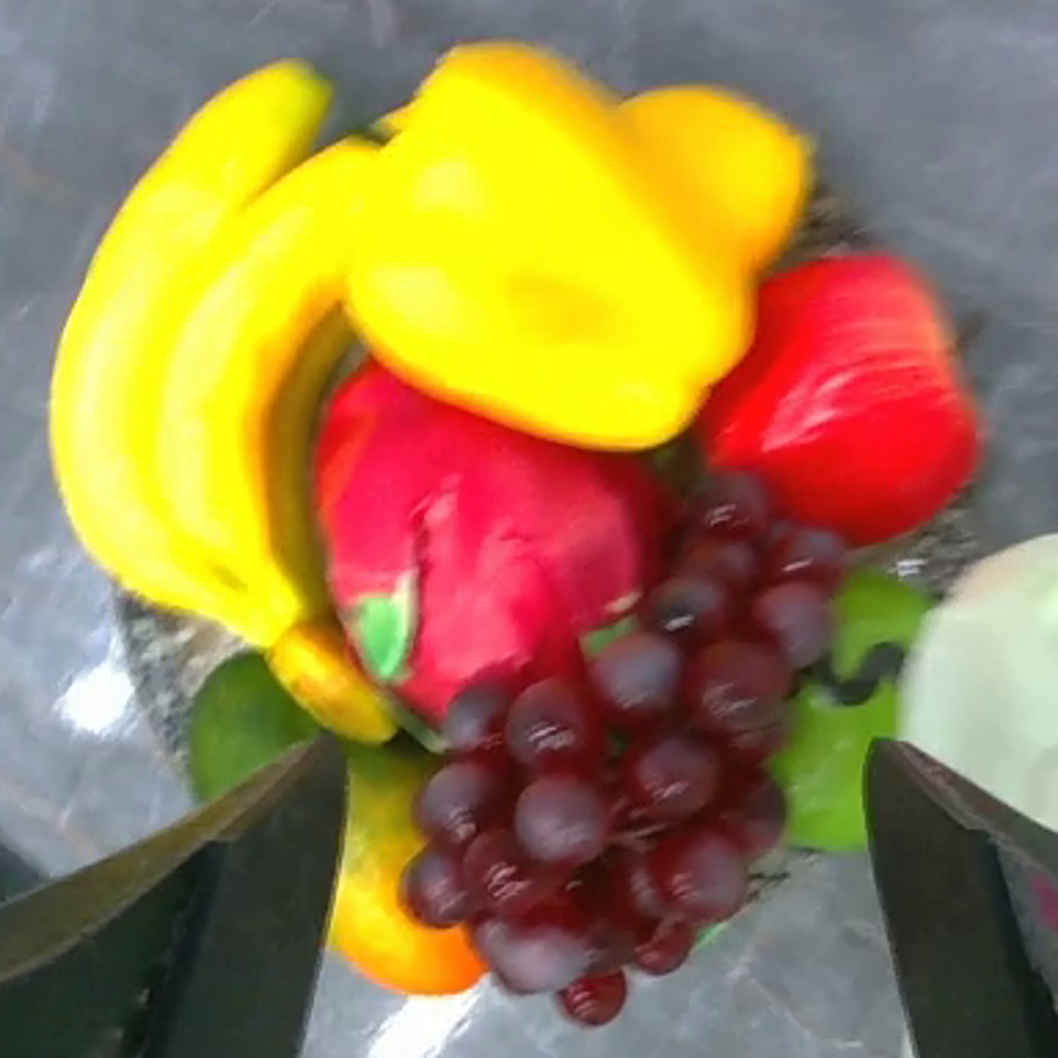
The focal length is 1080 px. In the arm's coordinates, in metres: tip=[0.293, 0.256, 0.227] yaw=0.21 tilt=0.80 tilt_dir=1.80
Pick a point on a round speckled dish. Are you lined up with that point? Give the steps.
Round speckled dish: pixel (158, 676)
Going straight down, the gripper lands at: (613, 686)
Error right in the picture ≈ -0.149 m
Error up in the picture ≈ -0.011 m
Picture right, in the arm's axes = (cos(yaw), sin(yaw)) = (cos(0.21), sin(0.21)) = (0.978, 0.208)
Picture up, in the arm's axes = (-sin(yaw), cos(yaw)) = (-0.208, 0.978)
Move = error right × picture right + error up × picture up = -0.149 × (0.978, 0.208) + (-0.011) × (-0.208, 0.978) = (-0.143, -0.042) m
Target = tip + move = (0.293, 0.256) + (-0.143, -0.042) = (0.150, 0.214) m
Distance to move = √((-0.143)² + (-0.042)²) = 0.149 m
Lined up (within 0.02 m)? 0.149 ≥ 0.02, so no
